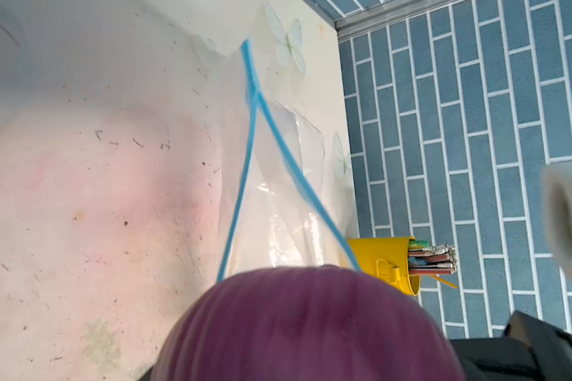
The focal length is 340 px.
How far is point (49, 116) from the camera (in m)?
0.218
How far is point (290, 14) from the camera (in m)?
0.519
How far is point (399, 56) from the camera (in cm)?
71.0
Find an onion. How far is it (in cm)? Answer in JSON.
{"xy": [305, 360], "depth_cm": 6.1}
